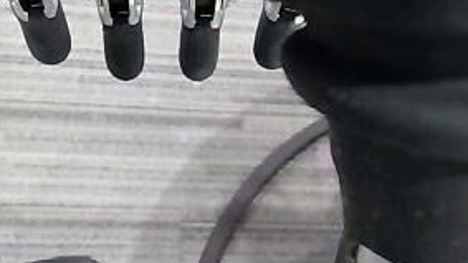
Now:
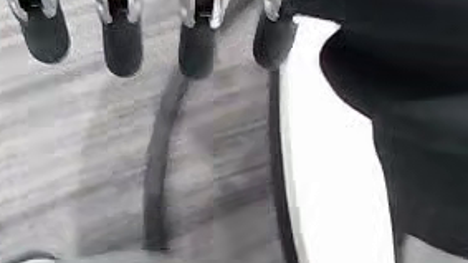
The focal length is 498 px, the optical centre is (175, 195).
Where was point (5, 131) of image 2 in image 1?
[110, 149]
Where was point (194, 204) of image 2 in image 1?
out of view
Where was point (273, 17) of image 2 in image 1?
on the gripper
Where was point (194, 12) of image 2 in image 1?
on the gripper
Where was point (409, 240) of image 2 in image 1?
on the gripper
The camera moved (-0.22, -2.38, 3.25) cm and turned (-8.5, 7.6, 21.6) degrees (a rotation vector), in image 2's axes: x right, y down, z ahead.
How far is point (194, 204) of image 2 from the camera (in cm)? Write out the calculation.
Match in image 1: out of view, so can't triangulate
Estimated depth ≈ 57.6 cm
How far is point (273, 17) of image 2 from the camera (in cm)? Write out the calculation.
Match in image 1: it moves with the camera, so can't triangulate
Estimated depth ≈ 14.5 cm
